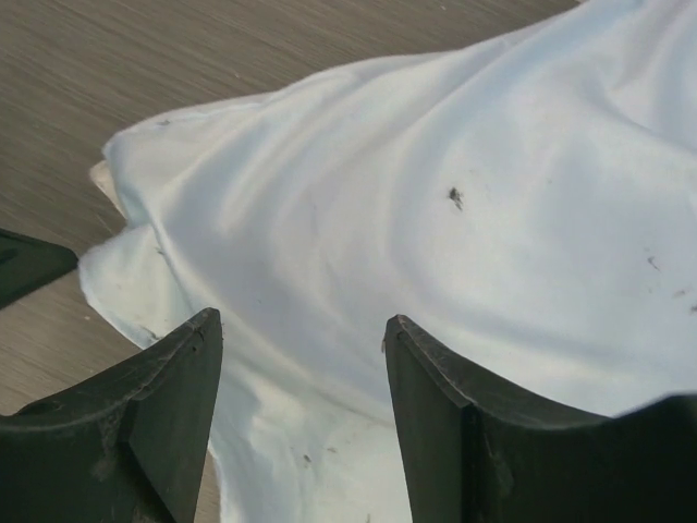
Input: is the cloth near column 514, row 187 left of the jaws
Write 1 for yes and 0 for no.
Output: 0
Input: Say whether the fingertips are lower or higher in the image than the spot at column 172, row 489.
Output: higher
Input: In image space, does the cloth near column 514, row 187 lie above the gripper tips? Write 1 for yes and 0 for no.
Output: 1
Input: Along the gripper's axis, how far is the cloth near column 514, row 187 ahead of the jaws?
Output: approximately 12.8 centimeters
